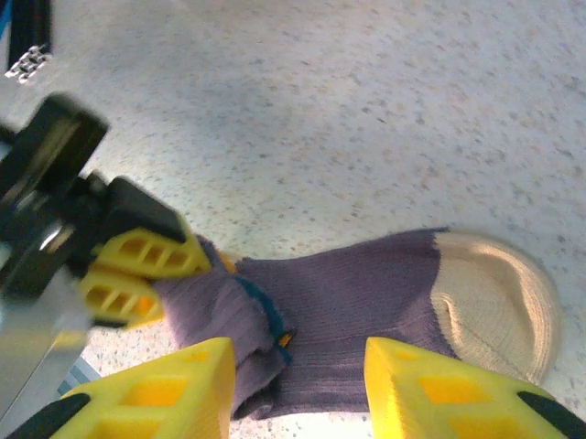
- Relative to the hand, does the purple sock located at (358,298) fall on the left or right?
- Right, I think.
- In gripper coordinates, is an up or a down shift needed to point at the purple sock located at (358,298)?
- Shift down.
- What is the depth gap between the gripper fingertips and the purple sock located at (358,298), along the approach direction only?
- 0.076 m or so.
